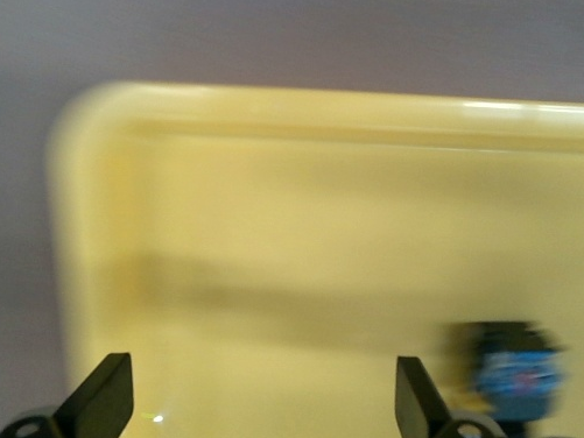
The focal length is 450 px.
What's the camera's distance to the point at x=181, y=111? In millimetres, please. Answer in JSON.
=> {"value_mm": 178}
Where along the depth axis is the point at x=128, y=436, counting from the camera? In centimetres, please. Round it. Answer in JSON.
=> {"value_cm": 24}
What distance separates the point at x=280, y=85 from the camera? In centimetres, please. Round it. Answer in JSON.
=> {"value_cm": 20}
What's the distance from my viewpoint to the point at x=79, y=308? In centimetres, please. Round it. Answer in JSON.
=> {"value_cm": 21}
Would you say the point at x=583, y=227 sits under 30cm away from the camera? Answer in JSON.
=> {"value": true}
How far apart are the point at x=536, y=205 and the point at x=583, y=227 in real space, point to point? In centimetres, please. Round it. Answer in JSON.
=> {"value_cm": 3}
